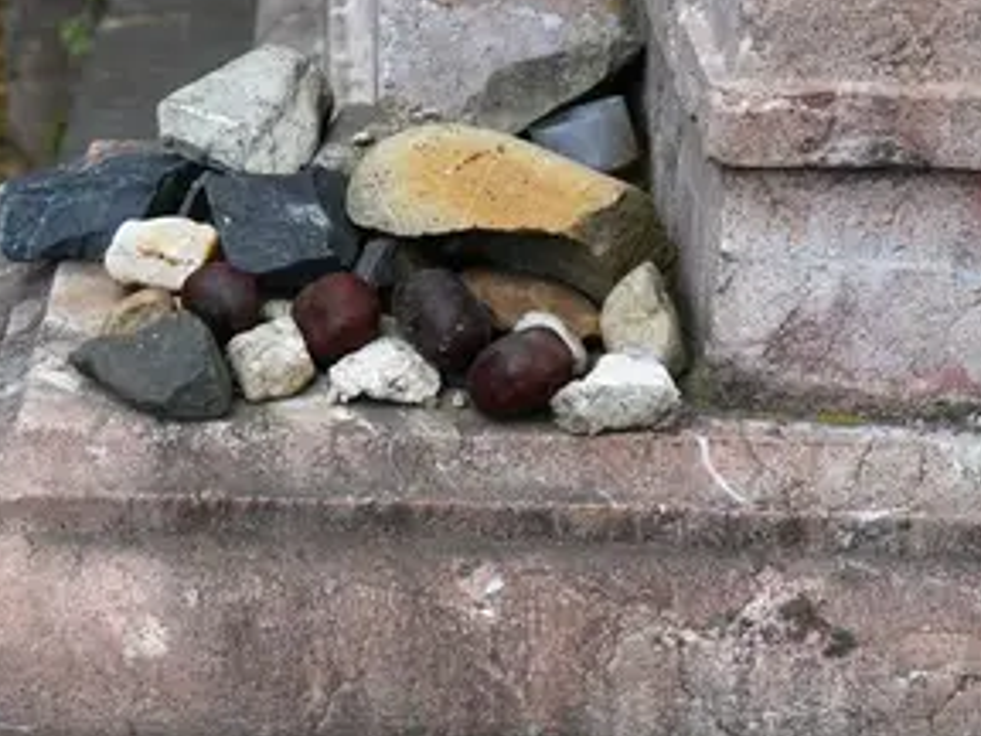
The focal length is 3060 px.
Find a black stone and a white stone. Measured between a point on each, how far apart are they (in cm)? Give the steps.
Black stone: pixel (86, 206), depth ≈ 157.7 cm
White stone: pixel (250, 114), depth ≈ 161.4 cm
Offset across the image ≈ 9.8 cm
Depth offset = 161.4 - 157.7 = 3.7 cm
Total distance = sqrt(offset across the image^2 + depth offset^2) = sqrt(9.8^2 + 3.7^2) = 10.5 cm
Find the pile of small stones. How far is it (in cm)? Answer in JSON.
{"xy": [362, 260], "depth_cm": 151.3}
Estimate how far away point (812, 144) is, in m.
1.379
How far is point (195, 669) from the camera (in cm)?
136.8
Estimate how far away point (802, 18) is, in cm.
137.9
